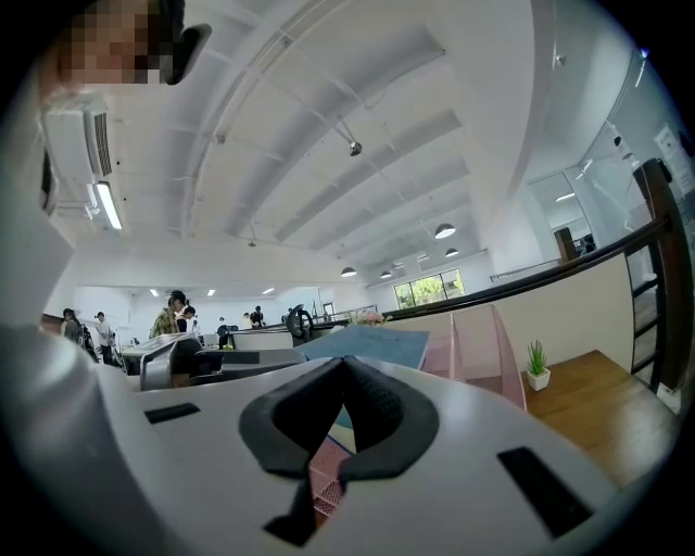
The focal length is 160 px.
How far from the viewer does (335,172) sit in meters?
3.007

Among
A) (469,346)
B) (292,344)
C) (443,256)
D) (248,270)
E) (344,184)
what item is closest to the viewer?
(469,346)

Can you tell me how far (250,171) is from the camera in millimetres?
2426

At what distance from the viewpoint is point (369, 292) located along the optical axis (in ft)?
20.151

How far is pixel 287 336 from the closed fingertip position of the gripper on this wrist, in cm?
128.3

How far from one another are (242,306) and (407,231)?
590.4 cm

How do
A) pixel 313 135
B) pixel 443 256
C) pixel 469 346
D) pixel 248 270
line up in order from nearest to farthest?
pixel 469 346
pixel 313 135
pixel 248 270
pixel 443 256

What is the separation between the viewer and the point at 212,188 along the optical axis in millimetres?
2375

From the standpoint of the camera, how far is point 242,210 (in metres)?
3.340

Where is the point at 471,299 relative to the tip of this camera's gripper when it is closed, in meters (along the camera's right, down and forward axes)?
(0.469, 0.033, 0.400)

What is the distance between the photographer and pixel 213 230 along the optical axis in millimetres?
3506

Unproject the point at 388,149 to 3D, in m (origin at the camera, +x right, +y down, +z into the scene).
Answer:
(0.812, -2.360, 2.572)

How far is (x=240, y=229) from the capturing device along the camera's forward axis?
378.2 centimetres

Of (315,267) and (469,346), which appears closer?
(469,346)

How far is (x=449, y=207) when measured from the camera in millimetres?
4232

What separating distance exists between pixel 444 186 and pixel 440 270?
303.0cm

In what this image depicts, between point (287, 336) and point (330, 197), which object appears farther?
point (330, 197)

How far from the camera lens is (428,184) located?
347.3 centimetres

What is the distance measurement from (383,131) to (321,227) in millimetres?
3105

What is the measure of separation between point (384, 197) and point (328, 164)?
178.0cm

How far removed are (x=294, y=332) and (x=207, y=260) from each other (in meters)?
4.490

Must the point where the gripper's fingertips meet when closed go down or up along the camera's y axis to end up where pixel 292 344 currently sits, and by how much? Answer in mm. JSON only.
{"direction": "down", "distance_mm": 477}

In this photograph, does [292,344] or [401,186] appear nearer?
[292,344]

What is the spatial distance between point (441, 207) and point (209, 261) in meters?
6.732

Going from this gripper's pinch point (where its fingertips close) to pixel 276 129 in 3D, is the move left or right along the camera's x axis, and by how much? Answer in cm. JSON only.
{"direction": "left", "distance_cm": 99.7}

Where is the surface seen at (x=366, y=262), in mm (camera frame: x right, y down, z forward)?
(849, -518, 6360)

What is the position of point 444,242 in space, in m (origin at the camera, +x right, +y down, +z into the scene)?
(3.627, -1.191, 5.365)
